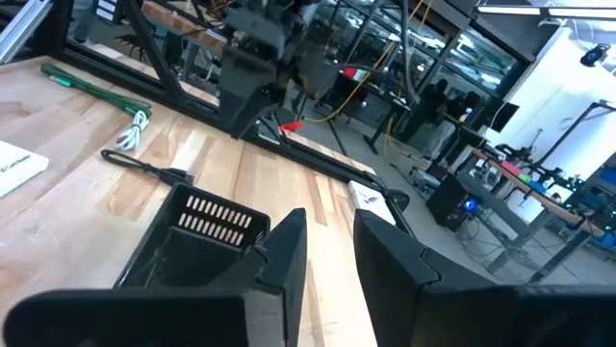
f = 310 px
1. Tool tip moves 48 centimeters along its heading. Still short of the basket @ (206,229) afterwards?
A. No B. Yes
A
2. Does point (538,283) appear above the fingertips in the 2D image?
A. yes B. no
B
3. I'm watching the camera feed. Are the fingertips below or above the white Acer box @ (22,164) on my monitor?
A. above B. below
B
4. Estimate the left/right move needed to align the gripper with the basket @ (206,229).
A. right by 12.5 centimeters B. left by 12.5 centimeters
B
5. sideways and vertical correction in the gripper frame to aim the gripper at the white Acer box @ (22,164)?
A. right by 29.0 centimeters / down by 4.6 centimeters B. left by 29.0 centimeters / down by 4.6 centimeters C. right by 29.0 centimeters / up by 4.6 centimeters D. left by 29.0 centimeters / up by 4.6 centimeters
B
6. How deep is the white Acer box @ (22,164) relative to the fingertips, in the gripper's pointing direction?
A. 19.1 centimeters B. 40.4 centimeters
A
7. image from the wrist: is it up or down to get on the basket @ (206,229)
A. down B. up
A
